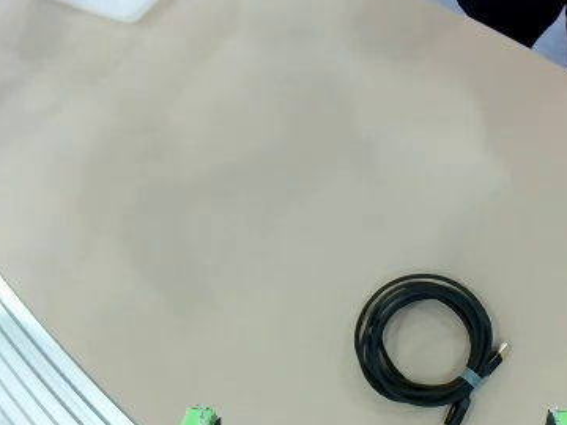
Could you check which is nearer to the camera, the spot at pixel <421, 229> or the spot at pixel <460, 378>?
the spot at pixel <460, 378>
Could you check which is nearer to the camera, the spot at pixel <244, 400> or the spot at pixel <213, 76>?
the spot at pixel <244, 400>
Could you check which is nearer to the camera, the spot at pixel <52, 288> or the spot at pixel <536, 367>?
the spot at pixel <536, 367>
Estimate the camera's range to the spot at pixel <210, 279>.
598 mm
I need the actual distance from the spot at pixel <213, 76> to the spot at pixel <460, 378>, not the on-screen one.
458 mm
How far do you reckon the spot at pixel <210, 279> is from the spot at pixel <52, 288>?
206 mm
Not the pixel distance, the real one: how far is the spot at pixel <536, 367> from the spot at pixel <421, 229>?
179 mm
